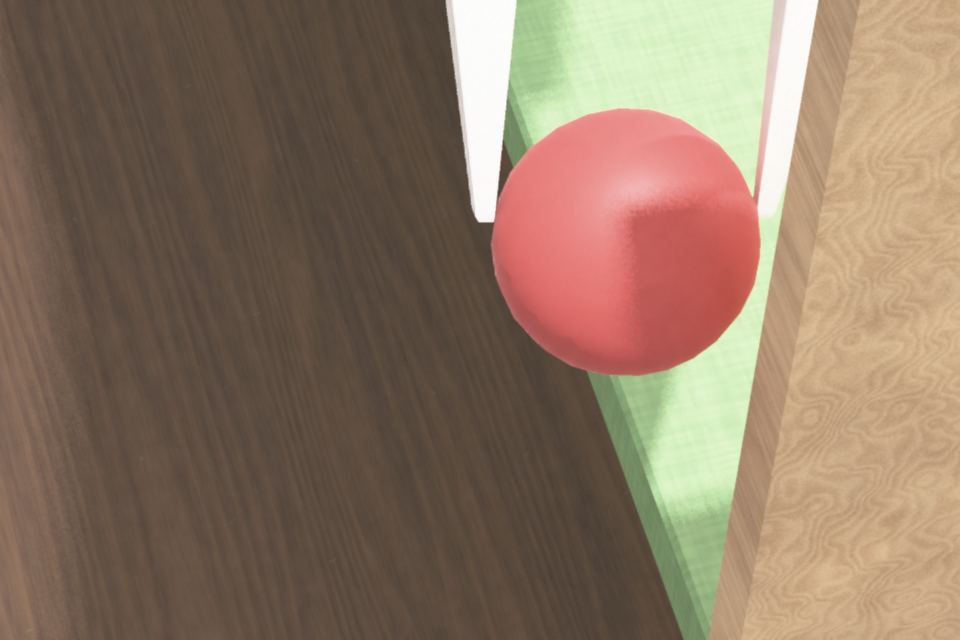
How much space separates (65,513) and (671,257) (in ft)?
4.17

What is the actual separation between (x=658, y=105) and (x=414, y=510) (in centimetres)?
98.0

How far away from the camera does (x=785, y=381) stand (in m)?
0.94

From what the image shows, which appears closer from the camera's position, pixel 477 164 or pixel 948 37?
pixel 948 37

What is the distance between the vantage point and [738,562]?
1.02 meters

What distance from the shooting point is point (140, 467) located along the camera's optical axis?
2205 mm

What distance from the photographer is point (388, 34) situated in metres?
2.39

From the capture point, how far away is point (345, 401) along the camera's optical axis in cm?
223.6

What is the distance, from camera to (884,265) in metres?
0.90

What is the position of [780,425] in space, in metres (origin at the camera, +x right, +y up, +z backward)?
(0.076, -0.027, -0.949)

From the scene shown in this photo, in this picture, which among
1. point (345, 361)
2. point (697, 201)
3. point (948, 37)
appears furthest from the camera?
point (345, 361)

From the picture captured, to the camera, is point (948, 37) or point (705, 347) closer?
point (948, 37)

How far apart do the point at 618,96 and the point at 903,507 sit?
27.4 centimetres

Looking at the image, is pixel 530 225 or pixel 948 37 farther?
pixel 530 225

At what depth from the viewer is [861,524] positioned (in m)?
1.00

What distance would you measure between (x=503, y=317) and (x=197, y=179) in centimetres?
21.3

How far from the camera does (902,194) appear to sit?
87.6cm

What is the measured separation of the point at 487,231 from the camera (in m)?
2.31

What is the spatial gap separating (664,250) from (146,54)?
4.770 ft

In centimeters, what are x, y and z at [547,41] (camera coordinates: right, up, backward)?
(2.2, 9.2, -125.0)

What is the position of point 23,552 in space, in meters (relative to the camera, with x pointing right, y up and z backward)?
(-0.263, -0.134, -2.170)

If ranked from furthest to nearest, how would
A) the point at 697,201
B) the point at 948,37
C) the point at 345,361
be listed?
the point at 345,361 > the point at 697,201 > the point at 948,37
